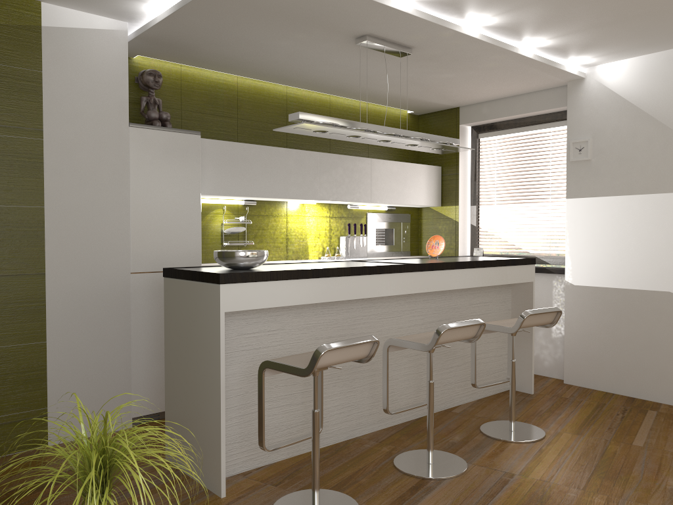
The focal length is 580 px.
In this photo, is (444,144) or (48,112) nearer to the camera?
(48,112)

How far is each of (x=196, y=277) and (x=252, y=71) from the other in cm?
235

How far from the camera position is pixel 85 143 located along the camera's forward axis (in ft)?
12.3

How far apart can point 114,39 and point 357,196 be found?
8.21ft

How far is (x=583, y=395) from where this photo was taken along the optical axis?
4810 mm

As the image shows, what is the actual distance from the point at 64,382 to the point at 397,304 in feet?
7.33

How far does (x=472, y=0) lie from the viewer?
355cm

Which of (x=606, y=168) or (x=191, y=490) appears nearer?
(x=191, y=490)

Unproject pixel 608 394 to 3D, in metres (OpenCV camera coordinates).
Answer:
(2.26, 1.18, 4.85)

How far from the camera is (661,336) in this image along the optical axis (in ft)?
15.0

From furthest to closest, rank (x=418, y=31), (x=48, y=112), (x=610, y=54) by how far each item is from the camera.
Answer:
(x=610, y=54), (x=418, y=31), (x=48, y=112)

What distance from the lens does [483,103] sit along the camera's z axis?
5.92 metres

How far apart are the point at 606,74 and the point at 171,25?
3.50 meters

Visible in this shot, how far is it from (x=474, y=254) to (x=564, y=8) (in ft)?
9.25

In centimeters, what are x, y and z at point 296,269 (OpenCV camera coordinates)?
(-23, 10, 333)

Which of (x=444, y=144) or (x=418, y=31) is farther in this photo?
(x=444, y=144)

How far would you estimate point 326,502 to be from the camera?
2864 millimetres

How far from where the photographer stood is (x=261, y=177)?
480 centimetres

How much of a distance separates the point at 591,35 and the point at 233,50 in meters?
2.58

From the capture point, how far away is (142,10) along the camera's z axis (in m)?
3.71

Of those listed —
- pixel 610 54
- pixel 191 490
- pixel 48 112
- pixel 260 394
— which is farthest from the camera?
pixel 610 54

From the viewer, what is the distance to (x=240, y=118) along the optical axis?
16.6ft

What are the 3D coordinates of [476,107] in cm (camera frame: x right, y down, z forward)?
(144, -149, 598)
